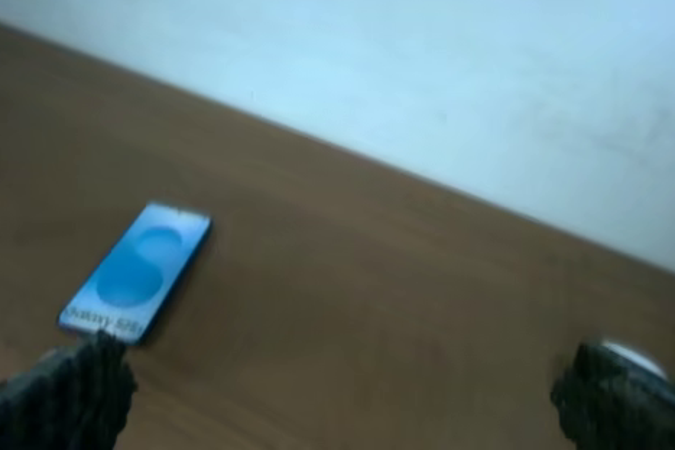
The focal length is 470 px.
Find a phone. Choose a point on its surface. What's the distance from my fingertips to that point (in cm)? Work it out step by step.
Where the fingertips would meet: at (348, 360), depth ≈ 9.5 cm
Phone: at (117, 300), depth ≈ 41.5 cm
Ahead = object depth - fingertip depth = 41.5 - 9.5 = 32.0 cm
Right of the fingertips ≈ -20.6 cm
Down from the fingertips ≈ 6.5 cm
Distance = √(ahead² + right² + down²) = √(32.0² + (-20.6)² + 6.5²) = 38.6 cm
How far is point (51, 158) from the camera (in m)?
0.544
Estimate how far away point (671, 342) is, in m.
0.502
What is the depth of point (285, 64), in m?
0.626
